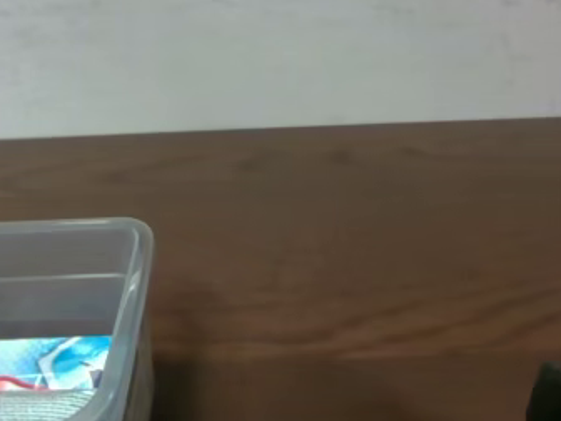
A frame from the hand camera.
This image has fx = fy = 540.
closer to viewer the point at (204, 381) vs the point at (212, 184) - The point at (204, 381)
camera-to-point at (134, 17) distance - 556 millimeters
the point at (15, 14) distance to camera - 547 millimeters
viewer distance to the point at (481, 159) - 549 millimeters
